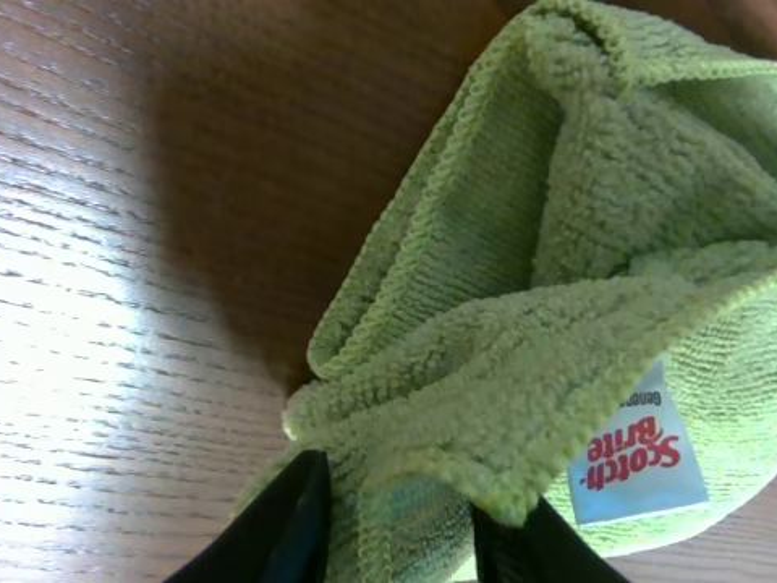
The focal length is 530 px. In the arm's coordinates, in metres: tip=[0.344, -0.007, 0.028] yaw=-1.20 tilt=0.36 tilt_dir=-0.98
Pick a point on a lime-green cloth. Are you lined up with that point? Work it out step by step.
Lime-green cloth: pixel (646, 211)
Spot straight below the gripper: (392, 478)
Error right in the picture ≈ 0.059 m
Error up in the picture ≈ 0.042 m
Picture right, in the arm's axes = (cos(yaw), sin(yaw)) = (cos(-1.20), sin(-1.20)) = (0.362, -0.932)
Picture up, in the arm's axes = (-sin(yaw), cos(yaw)) = (0.932, 0.362)
Move = error right × picture right + error up × picture up = 0.059 × (0.362, -0.932) + 0.042 × (0.932, 0.362) = (0.061, -0.040) m
New position = tip + move = (0.344, -0.007) + (0.061, -0.040) = (0.405, -0.047) m
Distance to move = √(0.061² + (-0.040)²) = 0.073 m
Lined up (within 0.02 m)? 0.073 ≥ 0.02, so no
